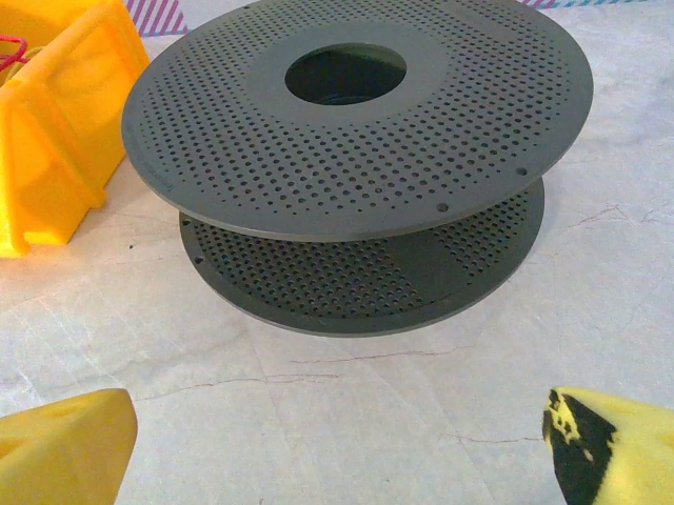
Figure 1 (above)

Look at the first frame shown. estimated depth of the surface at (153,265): 21.2cm
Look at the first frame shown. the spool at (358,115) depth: 16.2cm
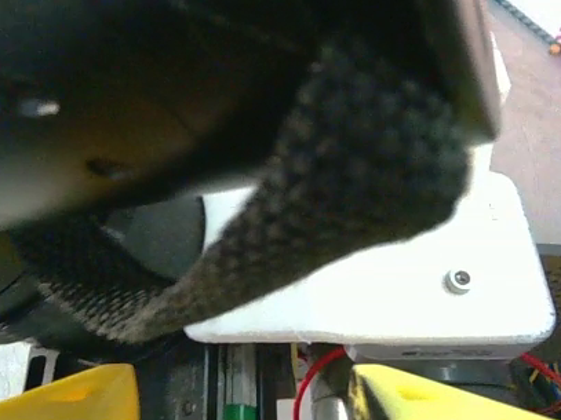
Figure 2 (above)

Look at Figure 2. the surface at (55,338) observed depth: 11.1cm
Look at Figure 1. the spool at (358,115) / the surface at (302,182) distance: 4.1cm
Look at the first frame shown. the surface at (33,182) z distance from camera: 19.7cm
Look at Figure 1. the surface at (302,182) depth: 14.2cm
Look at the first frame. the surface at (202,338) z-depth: 18.2cm
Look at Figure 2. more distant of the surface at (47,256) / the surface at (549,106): The surface at (549,106)
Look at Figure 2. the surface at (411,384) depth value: 8.4cm
